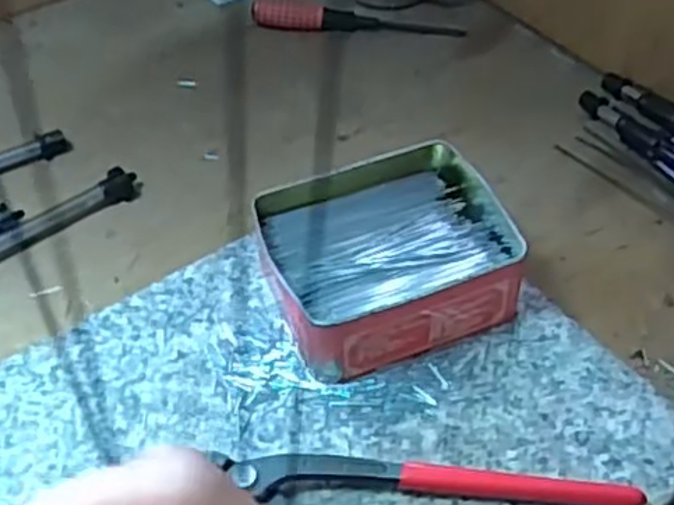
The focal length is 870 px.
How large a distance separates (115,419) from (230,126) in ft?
0.843

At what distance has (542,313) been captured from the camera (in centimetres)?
45.8

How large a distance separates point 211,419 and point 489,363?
0.462 ft

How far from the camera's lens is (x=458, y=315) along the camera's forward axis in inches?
17.03

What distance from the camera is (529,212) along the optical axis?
55.4 centimetres

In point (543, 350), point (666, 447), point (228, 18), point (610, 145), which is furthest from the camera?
point (228, 18)

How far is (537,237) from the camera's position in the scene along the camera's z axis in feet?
1.774

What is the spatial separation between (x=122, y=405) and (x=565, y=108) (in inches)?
14.67

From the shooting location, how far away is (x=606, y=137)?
595 mm

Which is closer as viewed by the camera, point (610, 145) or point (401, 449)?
point (401, 449)

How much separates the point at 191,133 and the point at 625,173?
0.300m

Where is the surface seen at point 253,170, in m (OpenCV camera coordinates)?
(-0.056, -0.054, 0.583)

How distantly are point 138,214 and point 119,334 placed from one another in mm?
117

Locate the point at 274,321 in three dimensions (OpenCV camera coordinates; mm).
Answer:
(-33, 36, 459)

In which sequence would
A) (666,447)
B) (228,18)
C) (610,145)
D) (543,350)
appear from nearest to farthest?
1. (666,447)
2. (543,350)
3. (610,145)
4. (228,18)

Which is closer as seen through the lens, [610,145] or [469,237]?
[469,237]

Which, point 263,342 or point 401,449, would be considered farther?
point 263,342

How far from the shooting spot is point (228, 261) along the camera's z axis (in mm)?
494

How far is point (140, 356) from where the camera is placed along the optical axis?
45.1cm

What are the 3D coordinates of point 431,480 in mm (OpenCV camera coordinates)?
(43, 103, 391)

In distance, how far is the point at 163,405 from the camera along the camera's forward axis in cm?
43.1

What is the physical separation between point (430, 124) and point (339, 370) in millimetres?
241

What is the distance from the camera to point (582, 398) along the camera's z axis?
16.60 inches
